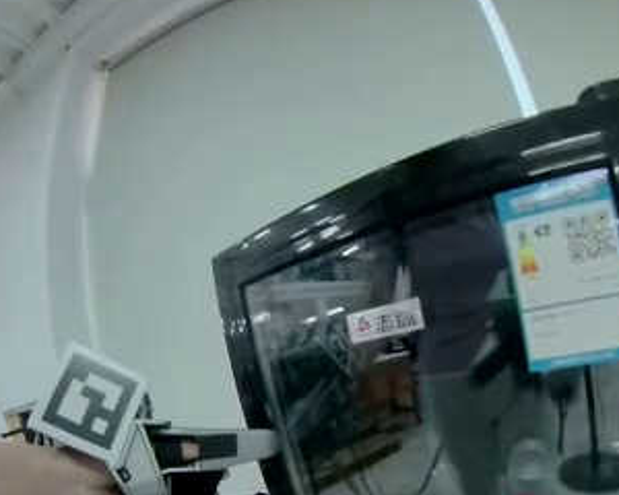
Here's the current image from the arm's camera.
Prompt: Is it the spot at pixel x=611, y=359 or the spot at pixel x=448, y=312 that's farther from the camera?
(1) the spot at pixel x=611, y=359
(2) the spot at pixel x=448, y=312
Response: 2

Prompt: Need depth of the spot at pixel x=246, y=244 from the camera.
(1) 18 inches
(2) 12 inches
Response: 2

Prompt: Can you tell me whether the spot at pixel x=477, y=442 or the spot at pixel x=605, y=421 is closer to the camera?
(1) the spot at pixel x=477, y=442
(2) the spot at pixel x=605, y=421
Response: 2

Prompt: How far from the camera would you say the spot at pixel x=531, y=419 is?
(1) 11 inches
(2) 5 inches
Response: 2

Prompt: i need the depth for the spot at pixel x=601, y=448
(1) 2 inches
(2) 4 inches
Response: 2

Prompt: What is the direct line distance between the spot at pixel x=448, y=312 and the spot at pixel x=611, y=359?
(1) 9 inches
(2) 4 inches
Response: 2

